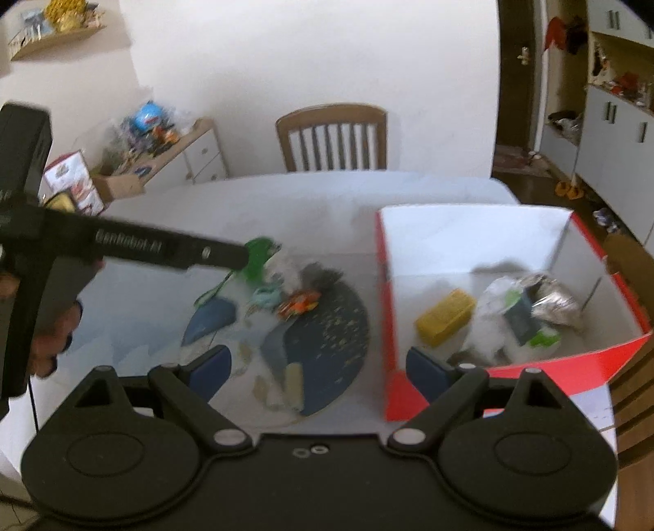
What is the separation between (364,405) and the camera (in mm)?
285

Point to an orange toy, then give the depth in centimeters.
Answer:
(298, 305), 37.5 centimeters

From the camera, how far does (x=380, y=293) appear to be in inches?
15.49

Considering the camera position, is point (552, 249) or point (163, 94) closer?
point (552, 249)

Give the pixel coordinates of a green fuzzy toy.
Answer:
(256, 255)

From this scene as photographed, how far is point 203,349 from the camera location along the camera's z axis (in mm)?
359

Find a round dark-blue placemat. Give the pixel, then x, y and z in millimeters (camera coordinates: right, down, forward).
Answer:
(328,326), at (9, 55, 362)

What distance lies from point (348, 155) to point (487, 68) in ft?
2.402

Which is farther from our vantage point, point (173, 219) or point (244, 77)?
point (244, 77)

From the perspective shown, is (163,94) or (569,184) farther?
(569,184)

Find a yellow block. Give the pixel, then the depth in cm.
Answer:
(445, 316), 30.5 cm

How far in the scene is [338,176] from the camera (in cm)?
65.0

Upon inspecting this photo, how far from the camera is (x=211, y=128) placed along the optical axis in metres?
1.177

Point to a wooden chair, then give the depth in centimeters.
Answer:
[334, 136], 117.8 centimeters

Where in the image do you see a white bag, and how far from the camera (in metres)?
[497, 326], 0.285 metres

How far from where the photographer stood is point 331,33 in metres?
0.889

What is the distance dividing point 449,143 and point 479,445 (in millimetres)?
1383

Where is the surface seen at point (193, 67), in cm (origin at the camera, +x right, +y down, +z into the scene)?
(-54.7, -92.3, 100.1)

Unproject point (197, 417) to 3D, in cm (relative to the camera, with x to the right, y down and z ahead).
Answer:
(-2.9, 3.2, 6.2)

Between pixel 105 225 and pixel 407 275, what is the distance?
0.352m

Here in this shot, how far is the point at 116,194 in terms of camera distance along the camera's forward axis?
0.784 m

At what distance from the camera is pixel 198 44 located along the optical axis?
924 millimetres

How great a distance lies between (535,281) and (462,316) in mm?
102
